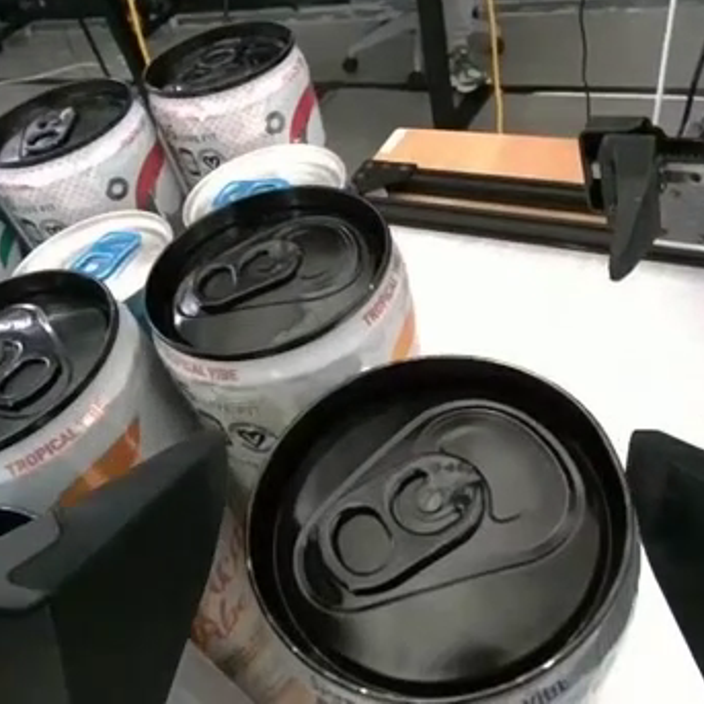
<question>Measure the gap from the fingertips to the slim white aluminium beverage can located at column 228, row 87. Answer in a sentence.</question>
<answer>The slim white aluminium beverage can located at column 228, row 87 sits 15.6 centimetres from the gripper's fingertips.</answer>
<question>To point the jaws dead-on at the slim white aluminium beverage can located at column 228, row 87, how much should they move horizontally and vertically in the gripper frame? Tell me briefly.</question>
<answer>You'd move 5.4 centimetres left and 6.0 centimetres up.</answer>
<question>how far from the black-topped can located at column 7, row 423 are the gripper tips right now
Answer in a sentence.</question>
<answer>Distance from the claw tips to the black-topped can located at column 7, row 423 is estimated at 8.1 centimetres.</answer>
